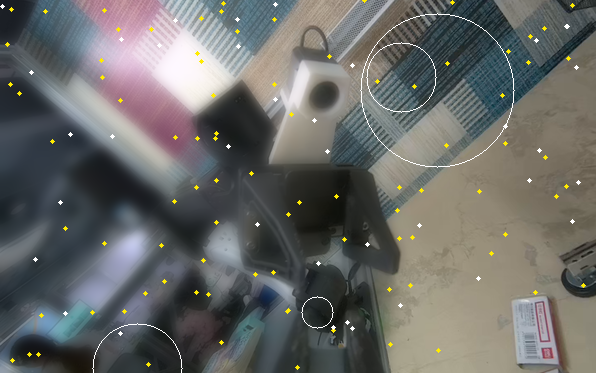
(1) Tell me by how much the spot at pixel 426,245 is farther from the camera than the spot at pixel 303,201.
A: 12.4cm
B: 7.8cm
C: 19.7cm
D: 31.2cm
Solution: D
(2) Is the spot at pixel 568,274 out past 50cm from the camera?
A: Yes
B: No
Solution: B
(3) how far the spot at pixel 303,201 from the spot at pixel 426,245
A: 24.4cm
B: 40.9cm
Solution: B
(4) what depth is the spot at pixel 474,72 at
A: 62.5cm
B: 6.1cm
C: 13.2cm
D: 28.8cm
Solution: A
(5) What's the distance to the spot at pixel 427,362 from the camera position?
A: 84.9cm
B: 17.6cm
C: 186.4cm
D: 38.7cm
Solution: D
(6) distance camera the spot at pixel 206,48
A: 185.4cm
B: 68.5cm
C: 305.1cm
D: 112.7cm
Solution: B
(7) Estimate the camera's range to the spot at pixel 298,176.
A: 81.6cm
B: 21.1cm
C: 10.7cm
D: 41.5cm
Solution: B
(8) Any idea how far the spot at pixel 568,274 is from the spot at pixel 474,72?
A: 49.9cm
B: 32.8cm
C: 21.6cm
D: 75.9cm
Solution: A
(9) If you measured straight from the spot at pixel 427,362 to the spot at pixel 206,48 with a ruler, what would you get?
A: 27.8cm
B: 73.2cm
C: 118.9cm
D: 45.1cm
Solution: B
